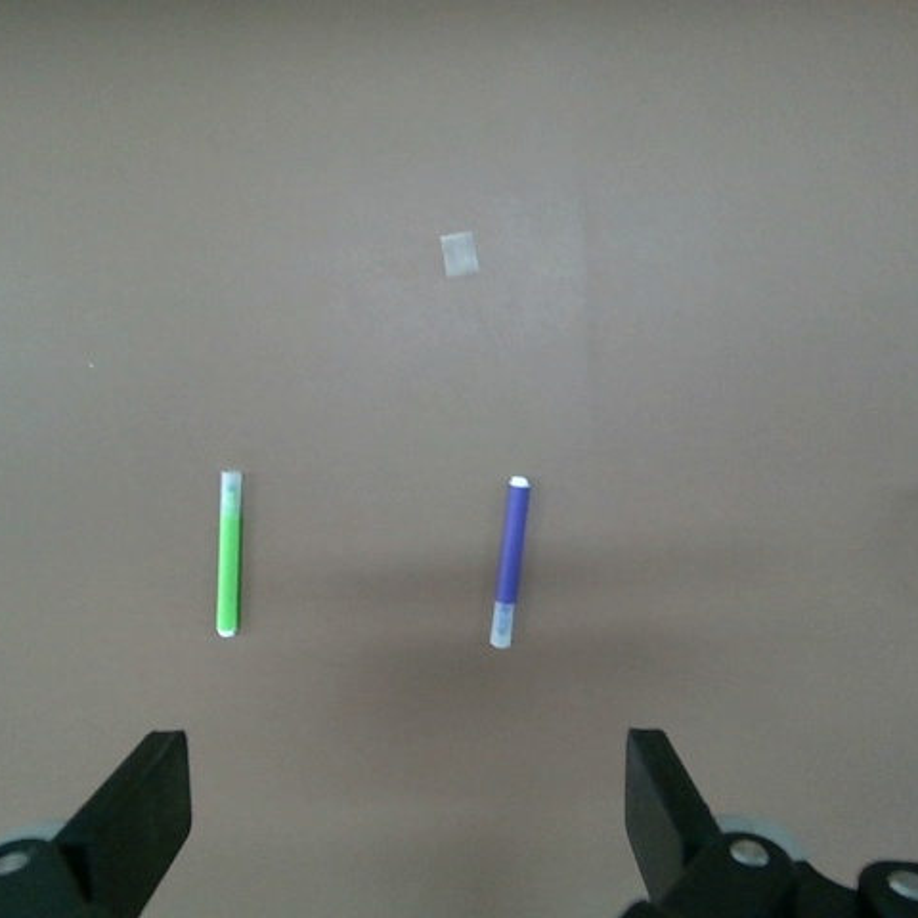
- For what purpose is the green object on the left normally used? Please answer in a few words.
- Drawing or colouring
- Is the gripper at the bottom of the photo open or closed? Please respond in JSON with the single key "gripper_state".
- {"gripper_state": "open"}
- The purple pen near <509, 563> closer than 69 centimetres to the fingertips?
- Yes.
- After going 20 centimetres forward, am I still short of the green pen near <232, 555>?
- Yes.
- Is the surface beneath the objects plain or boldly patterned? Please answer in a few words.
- Plain, without bold patterning
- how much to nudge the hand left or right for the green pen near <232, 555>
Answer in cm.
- Left by 16.5 centimetres.
